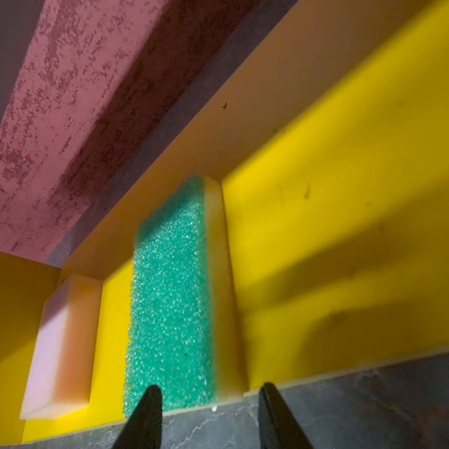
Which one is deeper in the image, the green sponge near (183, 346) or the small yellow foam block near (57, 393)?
the small yellow foam block
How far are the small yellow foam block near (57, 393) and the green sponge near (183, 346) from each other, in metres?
0.142 metres
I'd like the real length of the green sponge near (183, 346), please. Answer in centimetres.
10.8 centimetres
